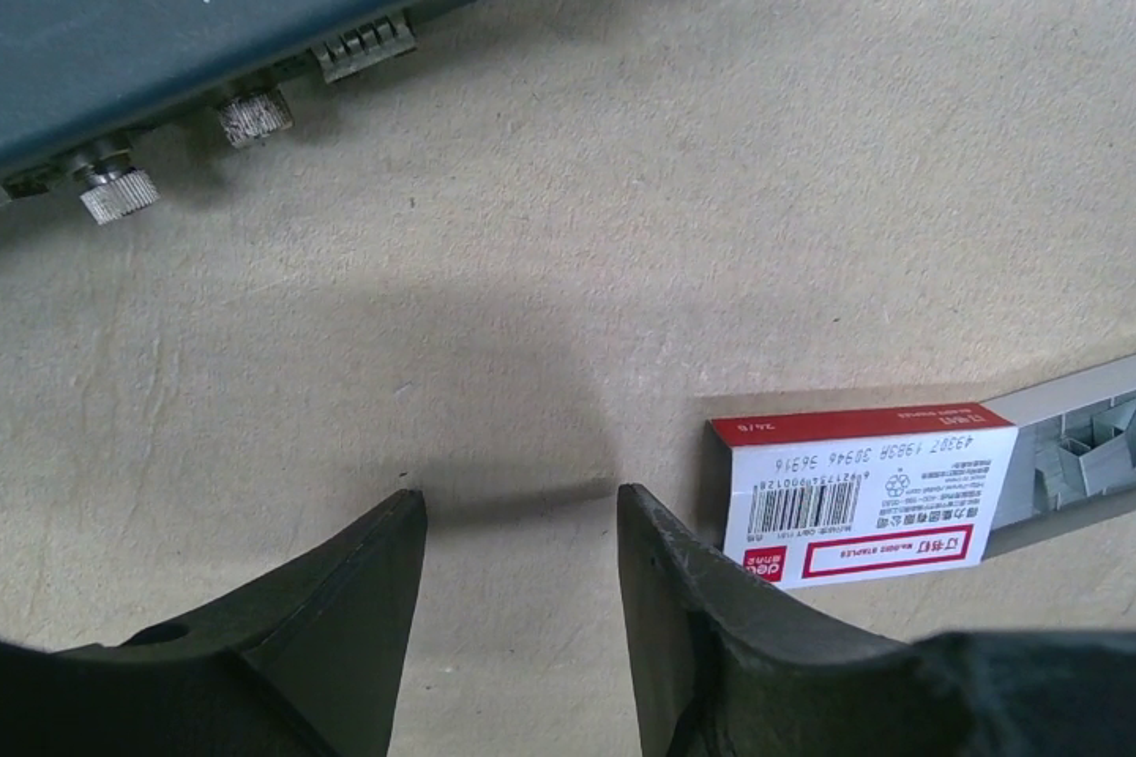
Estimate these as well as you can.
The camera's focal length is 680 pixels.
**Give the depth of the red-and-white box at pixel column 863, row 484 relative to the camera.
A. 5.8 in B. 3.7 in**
A

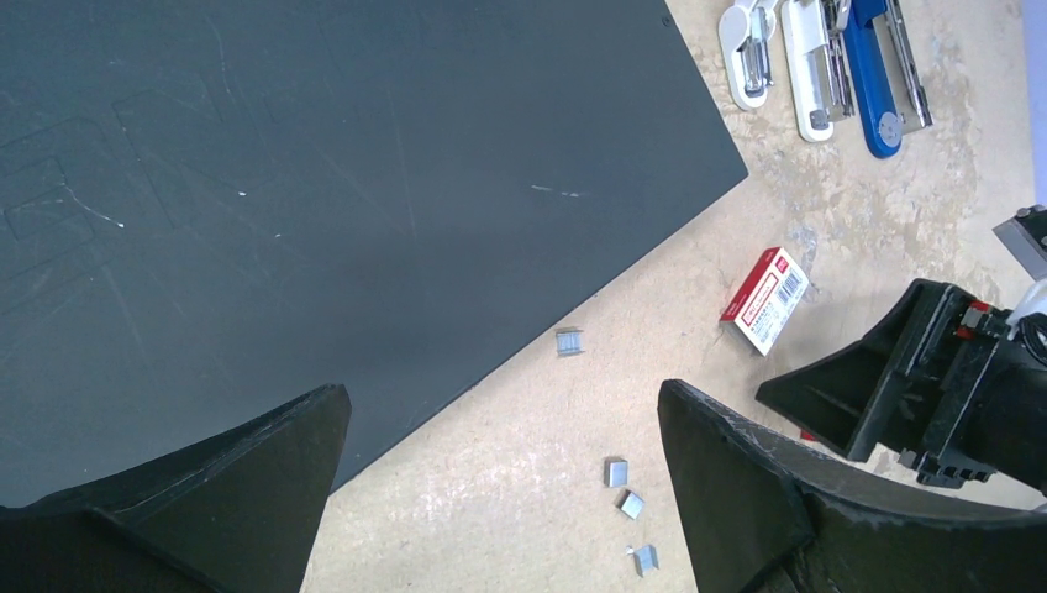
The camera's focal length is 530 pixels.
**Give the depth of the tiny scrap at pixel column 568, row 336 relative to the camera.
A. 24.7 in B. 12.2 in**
B

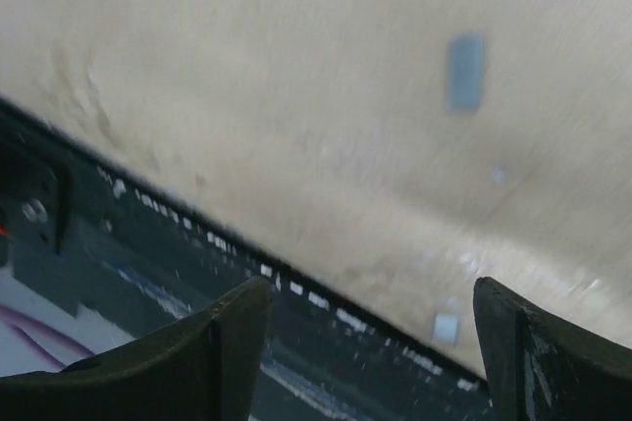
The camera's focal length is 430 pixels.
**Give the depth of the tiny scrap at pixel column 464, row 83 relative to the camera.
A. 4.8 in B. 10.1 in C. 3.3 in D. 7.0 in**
D

